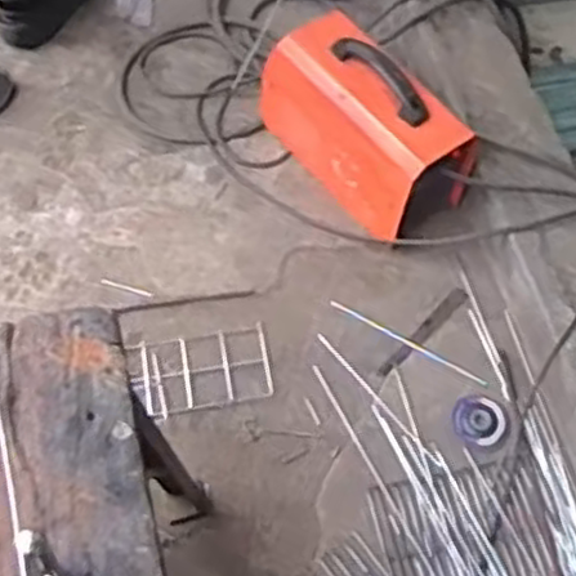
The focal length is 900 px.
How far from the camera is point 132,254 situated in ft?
4.49

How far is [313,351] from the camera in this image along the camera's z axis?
4.260 feet

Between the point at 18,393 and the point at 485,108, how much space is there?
0.91 m

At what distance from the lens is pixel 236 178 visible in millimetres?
1454

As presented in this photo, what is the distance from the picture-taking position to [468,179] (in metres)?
1.35

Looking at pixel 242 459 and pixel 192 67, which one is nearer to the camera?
pixel 242 459

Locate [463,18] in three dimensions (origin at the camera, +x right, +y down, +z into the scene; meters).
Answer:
(0.305, -0.468, 1.529)

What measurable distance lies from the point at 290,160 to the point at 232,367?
0.39 metres

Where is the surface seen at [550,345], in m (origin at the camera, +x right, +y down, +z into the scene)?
(0.357, 0.078, 1.211)

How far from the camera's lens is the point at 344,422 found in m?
1.24

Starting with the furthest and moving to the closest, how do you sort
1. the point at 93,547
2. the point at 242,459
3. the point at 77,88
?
the point at 77,88, the point at 242,459, the point at 93,547

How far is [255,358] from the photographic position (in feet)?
4.20

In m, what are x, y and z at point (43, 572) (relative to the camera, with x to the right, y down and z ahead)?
(-0.178, 0.207, 0.670)

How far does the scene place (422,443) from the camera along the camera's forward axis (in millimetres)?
1224

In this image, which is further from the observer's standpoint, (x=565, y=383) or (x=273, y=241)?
(x=273, y=241)

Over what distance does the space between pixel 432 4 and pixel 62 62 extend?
0.66m

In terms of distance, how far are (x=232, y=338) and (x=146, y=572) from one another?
23.24 inches

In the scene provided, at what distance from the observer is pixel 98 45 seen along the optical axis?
161.4 centimetres

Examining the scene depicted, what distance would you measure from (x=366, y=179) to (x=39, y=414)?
690 millimetres

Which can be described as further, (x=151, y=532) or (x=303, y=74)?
(x=303, y=74)

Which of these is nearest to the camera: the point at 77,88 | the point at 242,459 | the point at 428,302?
the point at 242,459

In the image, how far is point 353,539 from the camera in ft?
3.78

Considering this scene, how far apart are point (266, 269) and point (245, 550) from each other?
1.380 feet
